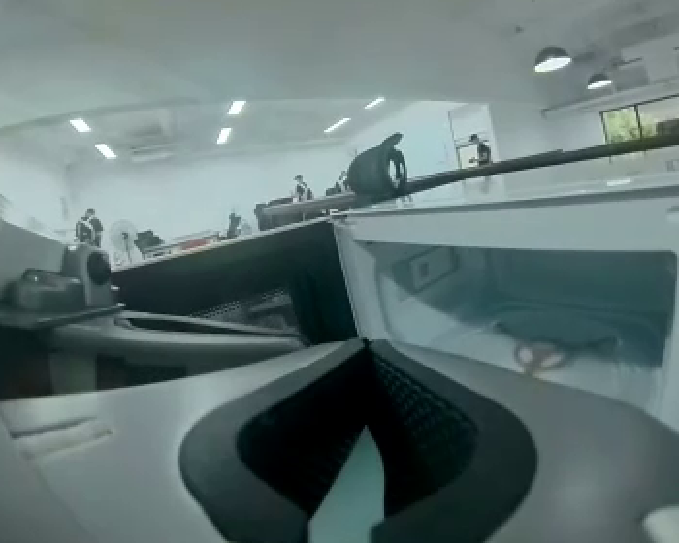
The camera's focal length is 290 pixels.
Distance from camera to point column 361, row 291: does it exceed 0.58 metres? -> no
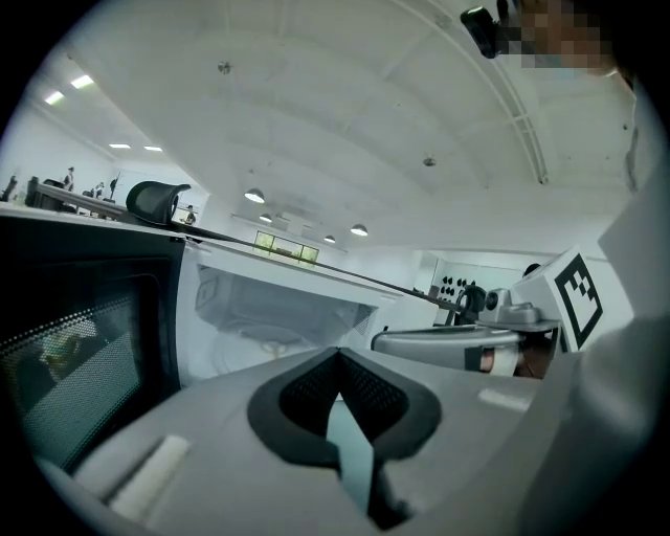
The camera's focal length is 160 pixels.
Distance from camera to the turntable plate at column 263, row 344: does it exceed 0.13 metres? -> yes
